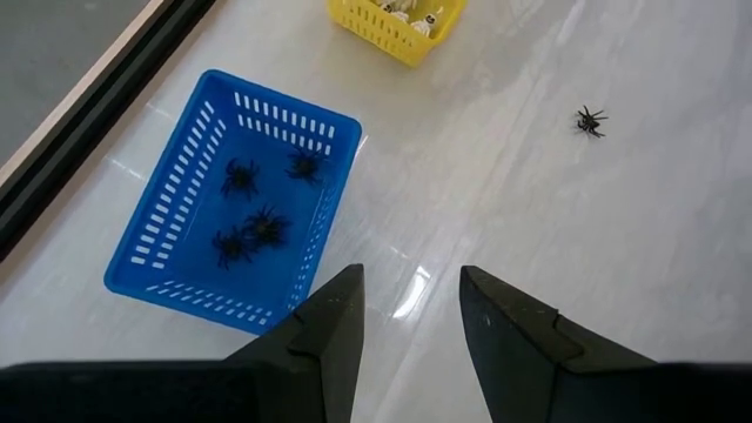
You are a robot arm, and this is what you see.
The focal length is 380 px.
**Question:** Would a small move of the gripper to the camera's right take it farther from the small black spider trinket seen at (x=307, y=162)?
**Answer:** yes

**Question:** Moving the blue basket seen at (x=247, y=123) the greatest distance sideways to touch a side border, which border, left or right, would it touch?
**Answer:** right

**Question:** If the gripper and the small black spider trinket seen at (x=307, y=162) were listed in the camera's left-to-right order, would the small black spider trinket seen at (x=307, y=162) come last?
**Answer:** no

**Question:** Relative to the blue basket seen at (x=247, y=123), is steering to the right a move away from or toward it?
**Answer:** away from

